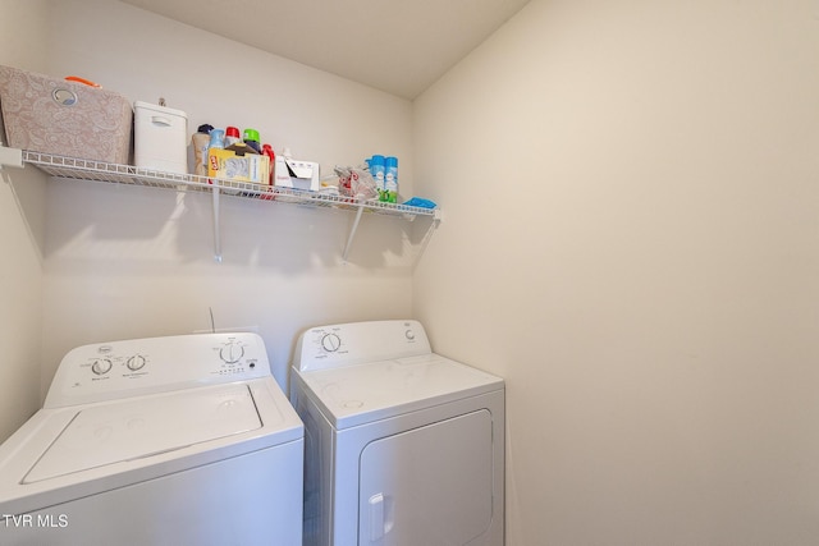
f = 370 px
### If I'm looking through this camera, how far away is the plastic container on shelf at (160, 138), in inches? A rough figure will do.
~47 inches

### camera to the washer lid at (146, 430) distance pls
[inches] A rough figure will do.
~38 inches

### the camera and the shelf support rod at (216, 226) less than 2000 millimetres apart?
yes

